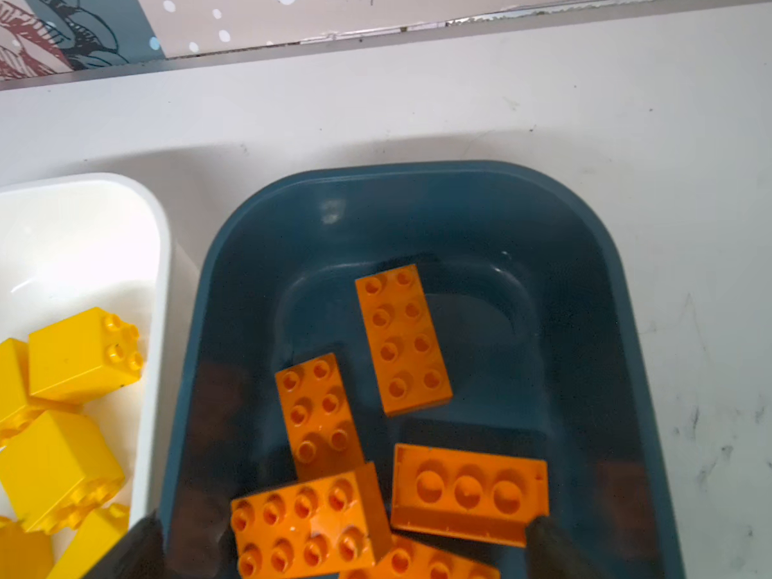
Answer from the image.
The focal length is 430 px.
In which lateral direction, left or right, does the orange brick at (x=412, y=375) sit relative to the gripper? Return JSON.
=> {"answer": "right"}
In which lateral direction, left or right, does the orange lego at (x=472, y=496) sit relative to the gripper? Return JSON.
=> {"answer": "right"}
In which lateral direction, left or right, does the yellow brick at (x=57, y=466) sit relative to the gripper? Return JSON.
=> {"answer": "left"}
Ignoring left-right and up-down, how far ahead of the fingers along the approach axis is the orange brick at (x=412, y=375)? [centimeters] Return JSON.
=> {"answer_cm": 10.1}
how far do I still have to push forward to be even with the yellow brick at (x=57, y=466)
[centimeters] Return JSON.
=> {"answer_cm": 8.0}
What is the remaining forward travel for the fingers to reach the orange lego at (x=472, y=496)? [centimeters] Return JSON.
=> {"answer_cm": 6.7}
